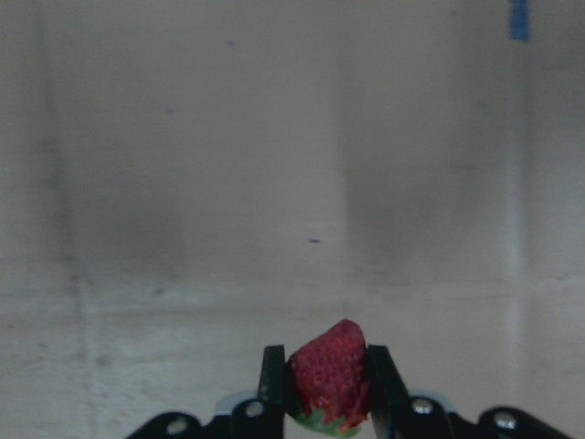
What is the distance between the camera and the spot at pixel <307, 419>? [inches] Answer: It's roughly 5.3in from the lens.
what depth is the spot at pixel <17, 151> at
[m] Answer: Depth: 0.229m.
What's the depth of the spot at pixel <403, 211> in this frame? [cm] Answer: It's roughly 23.6cm from the lens.
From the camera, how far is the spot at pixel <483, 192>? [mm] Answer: The camera is 235mm from the spot at pixel <483, 192>.
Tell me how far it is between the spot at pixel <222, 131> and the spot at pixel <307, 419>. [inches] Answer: About 6.0in apart.
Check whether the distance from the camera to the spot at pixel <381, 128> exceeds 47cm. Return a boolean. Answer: false
